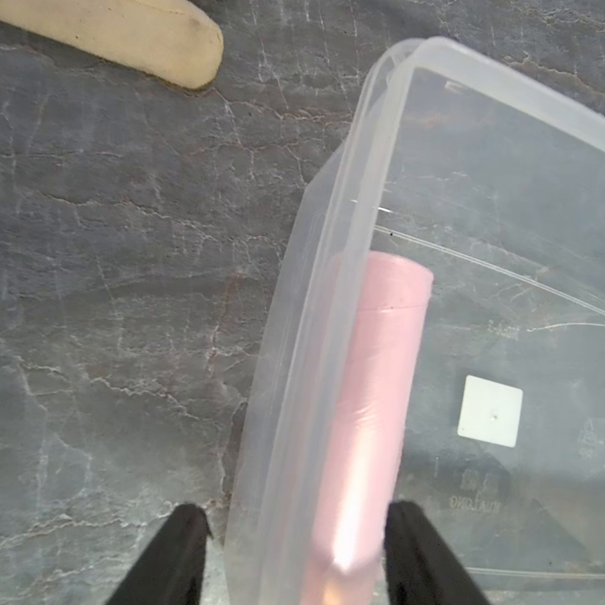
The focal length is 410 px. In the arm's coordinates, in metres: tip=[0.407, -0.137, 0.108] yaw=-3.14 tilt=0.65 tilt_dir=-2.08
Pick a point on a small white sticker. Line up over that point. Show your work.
Small white sticker: pixel (490, 412)
Going straight down, the gripper lands at: (213, 434)
Gap right in the picture: about 0.152 m
Gap up in the picture: about 0.000 m
Picture right, in the arm's axes = (cos(yaw), sin(yaw)) = (cos(-3.14), sin(-3.14)) = (-1.000, -0.002)
Picture up, in the arm's axes = (-sin(yaw), cos(yaw)) = (0.002, -1.000)
Move = gap right * picture right + gap up * picture up = 0.152 * (-1.000, -0.002) + 0.000 * (0.002, -1.000) = (-0.152, 0.000) m
New position = tip + move = (0.407, -0.137) + (-0.152, 0.000) = (0.255, -0.137) m
Length of the move = sqrt((-0.152)^2 + 0.000^2) = 0.152 m
Lined up to begin with (within 0.02 m)? 0.152 >= 0.02, so no
